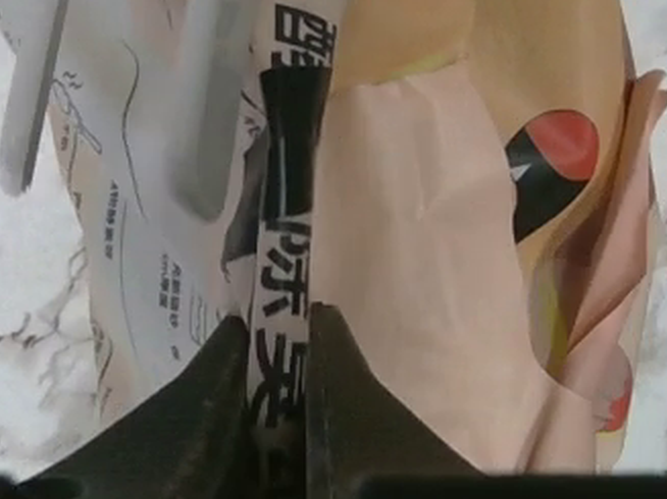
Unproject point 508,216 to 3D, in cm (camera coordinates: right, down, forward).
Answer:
(2.9, -0.6, 14.7)

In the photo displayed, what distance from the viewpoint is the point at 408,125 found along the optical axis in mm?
139

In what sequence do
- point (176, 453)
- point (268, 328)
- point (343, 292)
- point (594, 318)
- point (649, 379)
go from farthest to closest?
point (649, 379)
point (594, 318)
point (343, 292)
point (268, 328)
point (176, 453)

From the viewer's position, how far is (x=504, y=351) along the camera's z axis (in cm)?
14.8

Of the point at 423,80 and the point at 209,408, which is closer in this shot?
the point at 209,408

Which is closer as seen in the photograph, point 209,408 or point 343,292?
point 209,408

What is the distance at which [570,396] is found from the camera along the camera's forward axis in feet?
0.511

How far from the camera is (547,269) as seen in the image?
6.20 inches

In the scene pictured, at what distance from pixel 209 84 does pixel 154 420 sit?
0.134 feet

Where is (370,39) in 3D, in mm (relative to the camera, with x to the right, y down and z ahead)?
(6, -32, 134)

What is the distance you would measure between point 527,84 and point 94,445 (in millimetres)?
96

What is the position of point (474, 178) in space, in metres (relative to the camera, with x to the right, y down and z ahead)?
(0.023, -0.012, 0.144)

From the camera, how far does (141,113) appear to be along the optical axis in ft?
0.426

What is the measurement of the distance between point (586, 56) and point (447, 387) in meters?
0.062

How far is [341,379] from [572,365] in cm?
6.7

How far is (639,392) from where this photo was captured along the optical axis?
0.942 feet

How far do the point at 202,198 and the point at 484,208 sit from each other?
0.053m

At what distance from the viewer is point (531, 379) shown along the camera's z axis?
0.151 metres

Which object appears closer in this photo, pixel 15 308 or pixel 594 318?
pixel 594 318

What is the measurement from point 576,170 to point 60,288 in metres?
0.172

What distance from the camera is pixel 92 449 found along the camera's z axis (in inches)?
3.45

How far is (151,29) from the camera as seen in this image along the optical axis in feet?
0.408

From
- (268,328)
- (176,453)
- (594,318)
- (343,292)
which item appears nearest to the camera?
(176,453)
